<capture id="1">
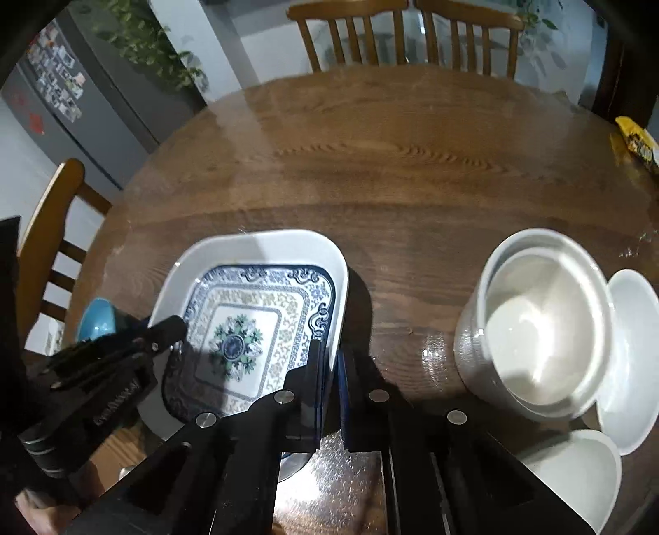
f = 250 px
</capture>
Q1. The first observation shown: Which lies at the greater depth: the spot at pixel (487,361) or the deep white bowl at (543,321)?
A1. deep white bowl at (543,321)

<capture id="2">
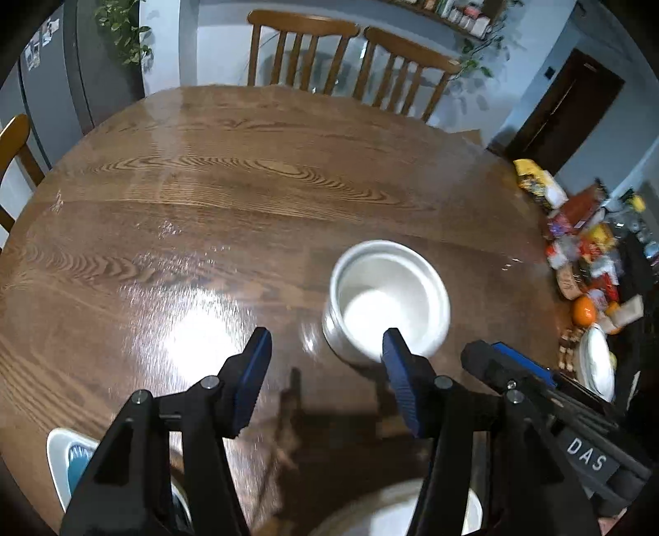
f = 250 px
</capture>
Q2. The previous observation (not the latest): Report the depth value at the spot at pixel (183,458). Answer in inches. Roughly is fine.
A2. 2

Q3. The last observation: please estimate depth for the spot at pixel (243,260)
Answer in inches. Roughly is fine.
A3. 8

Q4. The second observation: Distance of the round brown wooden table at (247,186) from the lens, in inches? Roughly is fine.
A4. 10

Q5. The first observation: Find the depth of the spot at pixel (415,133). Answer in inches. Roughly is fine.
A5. 8

